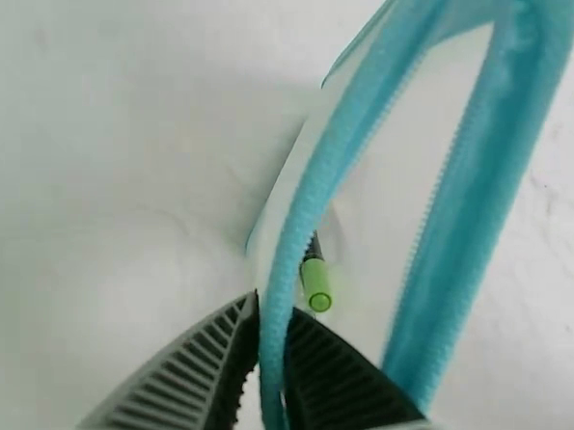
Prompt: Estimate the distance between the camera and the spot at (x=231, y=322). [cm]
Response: Approximately 11.6 cm.

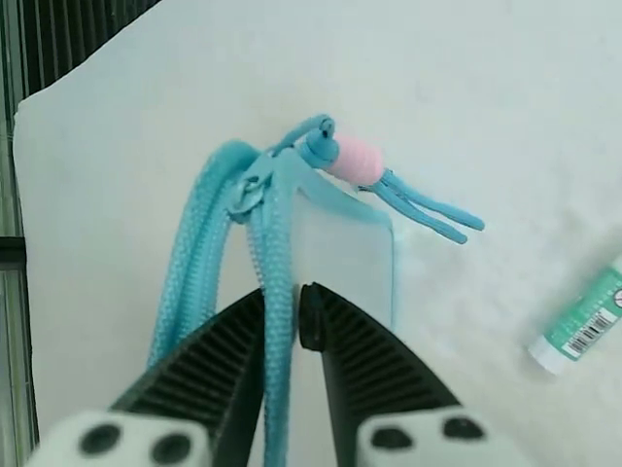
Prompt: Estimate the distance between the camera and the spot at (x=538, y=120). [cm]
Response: Approximately 25.7 cm.

